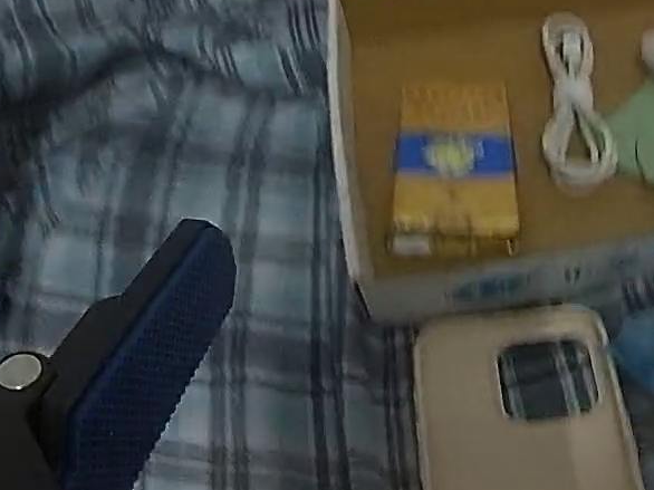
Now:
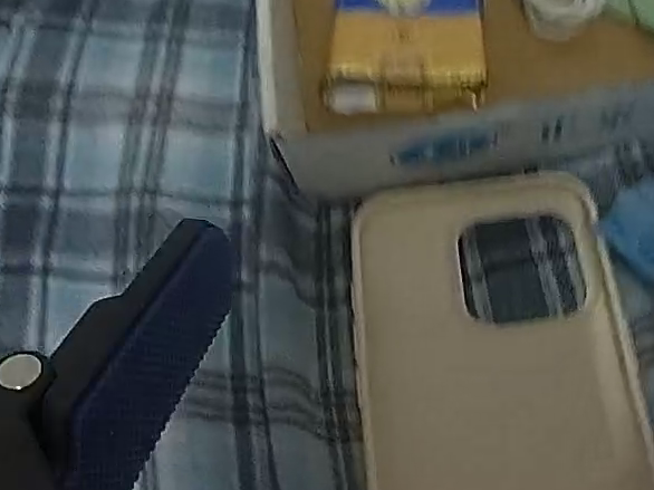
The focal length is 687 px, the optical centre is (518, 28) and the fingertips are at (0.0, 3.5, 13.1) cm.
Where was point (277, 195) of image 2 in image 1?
[354, 323]
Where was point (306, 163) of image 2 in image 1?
[376, 297]
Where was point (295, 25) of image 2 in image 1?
[360, 179]
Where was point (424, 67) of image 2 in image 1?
[470, 221]
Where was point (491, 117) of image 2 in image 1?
[525, 263]
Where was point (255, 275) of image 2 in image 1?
[336, 383]
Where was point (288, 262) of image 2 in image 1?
[364, 374]
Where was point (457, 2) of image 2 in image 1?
[495, 166]
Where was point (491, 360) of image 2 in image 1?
[523, 447]
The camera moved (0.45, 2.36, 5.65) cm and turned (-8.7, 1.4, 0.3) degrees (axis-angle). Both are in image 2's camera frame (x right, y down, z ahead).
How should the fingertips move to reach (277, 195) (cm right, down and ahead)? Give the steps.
Same point in image 1: (354, 323)
Lens distortion: large, but it mostly cancels out here
Without the rotation = (354, 323) rotated by (8.7, -1.4, -0.3) degrees = (346, 208)
Shift in x = 346 - 277 = 69 px
Pixels from centre = 346 - 518 = -172 px
Depth = (focal length * move right - pixels from centre * move ahead) / shift = (687 * 0.45 - (-172) * 5.65) / 69 = (309.15 - (-971.8)) / 69 = 1280.95 / 69 = 18.6 cm
Right of the camera ~ -7.0 cm
Down from the camera ~ 4.8 cm
From the fingertips = (right, down, depth) - fingertips = (-7.0, 4.8, 18.6) - (0.0, 3.5, 13.1) = (-7.0, 1.3, 5.5) cm
Between the fingers? no
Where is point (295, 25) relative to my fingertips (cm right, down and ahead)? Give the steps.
Same point in image 1: (360, 179)
Lens distortion: small
Without the rotation = (360, 179) rotated by (8.7, -1.4, -0.3) degrees = (346, 74)
Shift in x = 346 - 295 = 51 px
Pixels from centre = 346 - 518 = -172 px
Depth = (focal length * move right - pixels from centre * move ahead) / shift = (687 * 0.45 - (-172) * 5.65) / 51 = (309.15 - (-971.8)) / 51 = 1280.95 / 51 = 25.1 cm
Right of the camera ~ -8.5 cm
Down from the camera ~ -0.1 cm
From the fingertips = (right, down, depth) - fingertips = (-8.5, -0.1, 25.1) - (0.0, 3.5, 13.1) = (-8.5, -3.6, 12.0) cm
Between the fingers? no
